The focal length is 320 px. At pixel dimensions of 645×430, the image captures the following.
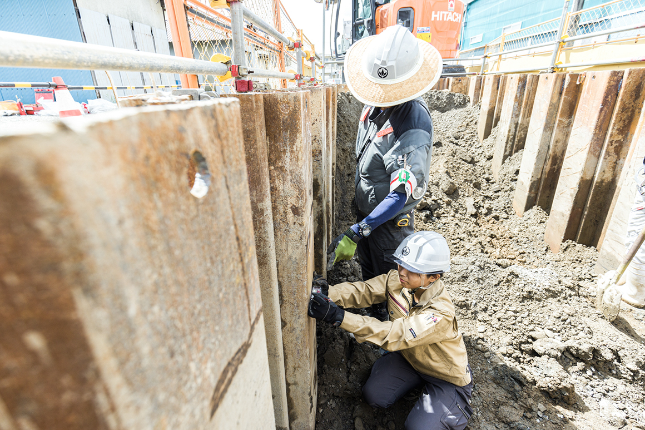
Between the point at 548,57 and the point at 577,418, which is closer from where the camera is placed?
the point at 577,418

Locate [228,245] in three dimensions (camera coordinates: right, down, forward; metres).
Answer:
(-0.18, 0.06, 0.60)

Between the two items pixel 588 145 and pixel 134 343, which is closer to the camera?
pixel 134 343

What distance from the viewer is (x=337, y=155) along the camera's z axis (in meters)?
4.95

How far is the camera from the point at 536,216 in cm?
445

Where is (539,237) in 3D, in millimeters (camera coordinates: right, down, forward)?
(2907, 297, 4237)

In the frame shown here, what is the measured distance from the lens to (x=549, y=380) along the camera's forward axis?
2412mm

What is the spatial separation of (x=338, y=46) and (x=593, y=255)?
869 cm

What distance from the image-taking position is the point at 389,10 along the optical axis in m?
8.27

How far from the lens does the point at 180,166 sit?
45cm

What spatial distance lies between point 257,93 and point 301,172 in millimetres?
333

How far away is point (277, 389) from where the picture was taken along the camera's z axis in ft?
4.76

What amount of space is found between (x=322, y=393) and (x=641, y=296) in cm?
309

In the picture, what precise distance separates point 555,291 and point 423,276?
6.73ft

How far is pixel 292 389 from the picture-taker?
1.64 metres

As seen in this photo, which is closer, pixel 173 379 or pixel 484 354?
pixel 173 379

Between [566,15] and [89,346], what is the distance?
25.1 ft

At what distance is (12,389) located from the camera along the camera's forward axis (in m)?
0.29

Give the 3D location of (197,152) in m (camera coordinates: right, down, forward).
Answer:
(-0.19, -0.09, 0.48)

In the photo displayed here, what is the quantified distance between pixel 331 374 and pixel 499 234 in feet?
10.9

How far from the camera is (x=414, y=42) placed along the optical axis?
2456 mm

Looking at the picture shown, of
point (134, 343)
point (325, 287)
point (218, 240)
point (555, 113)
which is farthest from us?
point (555, 113)

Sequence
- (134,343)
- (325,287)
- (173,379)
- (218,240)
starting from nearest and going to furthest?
(134,343) < (173,379) < (218,240) < (325,287)
